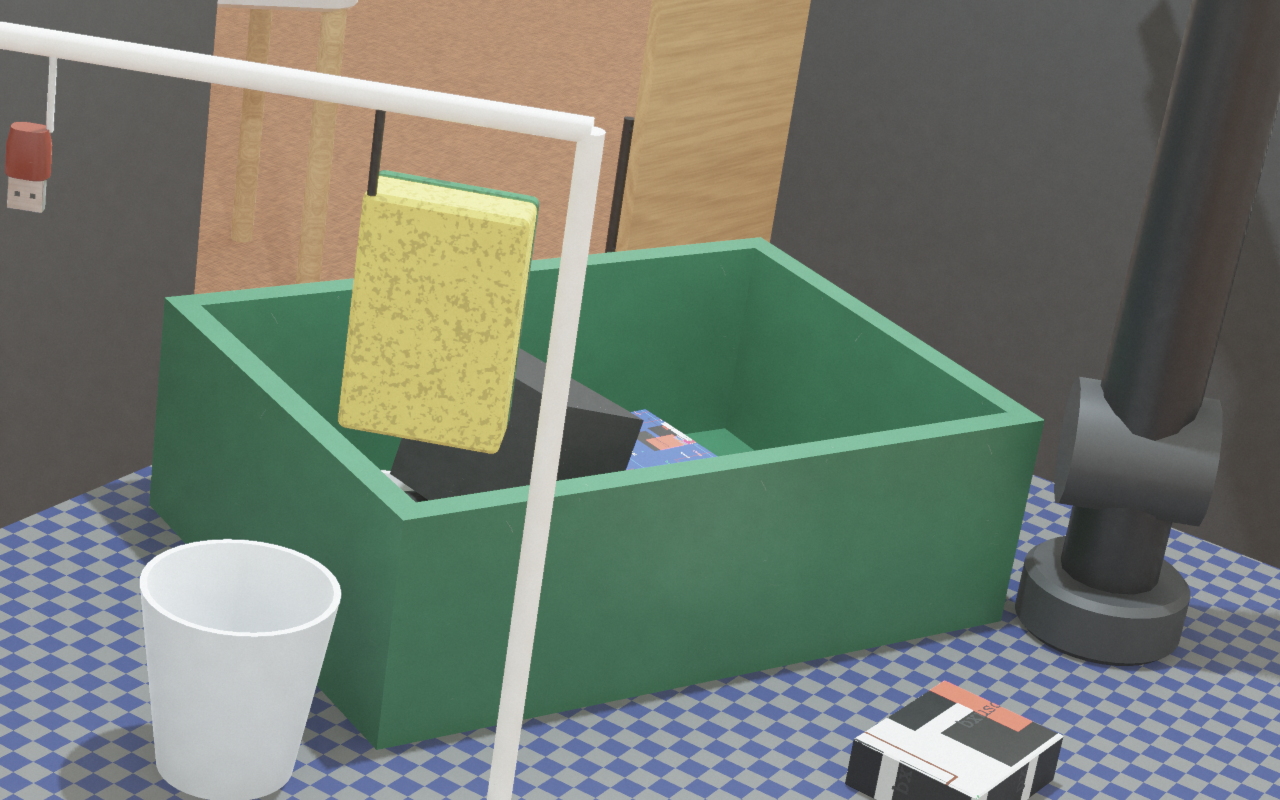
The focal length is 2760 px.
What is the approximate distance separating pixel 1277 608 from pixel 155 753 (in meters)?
0.654

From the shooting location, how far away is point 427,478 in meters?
1.405

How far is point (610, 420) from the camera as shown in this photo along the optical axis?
136.1cm

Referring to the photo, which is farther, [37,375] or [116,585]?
[37,375]

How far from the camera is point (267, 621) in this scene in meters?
1.260

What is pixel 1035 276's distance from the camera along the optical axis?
6.492ft

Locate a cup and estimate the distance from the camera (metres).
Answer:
(228, 679), 1.187 metres

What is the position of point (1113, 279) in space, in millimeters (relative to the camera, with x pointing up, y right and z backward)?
(85, 334, -1946)

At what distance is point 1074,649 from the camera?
4.768 feet

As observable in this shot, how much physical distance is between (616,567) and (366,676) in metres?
0.130

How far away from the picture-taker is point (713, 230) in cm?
267.2

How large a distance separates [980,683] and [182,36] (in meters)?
0.806

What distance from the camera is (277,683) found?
1.196 metres

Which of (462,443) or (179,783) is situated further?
(179,783)

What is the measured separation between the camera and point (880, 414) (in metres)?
1.530

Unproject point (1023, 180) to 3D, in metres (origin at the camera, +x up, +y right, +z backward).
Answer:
(0.156, 0.273, -1.963)

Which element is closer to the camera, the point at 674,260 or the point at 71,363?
the point at 674,260

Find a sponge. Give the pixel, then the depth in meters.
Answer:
(437, 311), 0.934 meters

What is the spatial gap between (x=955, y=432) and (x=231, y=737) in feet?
1.365
